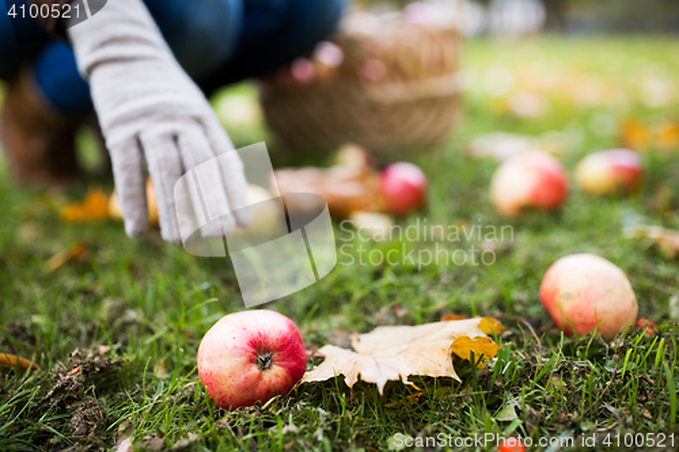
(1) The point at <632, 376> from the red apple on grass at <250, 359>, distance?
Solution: about 260 mm
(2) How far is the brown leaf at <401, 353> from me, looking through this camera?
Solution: about 438 mm
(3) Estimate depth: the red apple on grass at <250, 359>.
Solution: about 416 mm
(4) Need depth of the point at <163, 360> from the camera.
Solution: about 486 mm
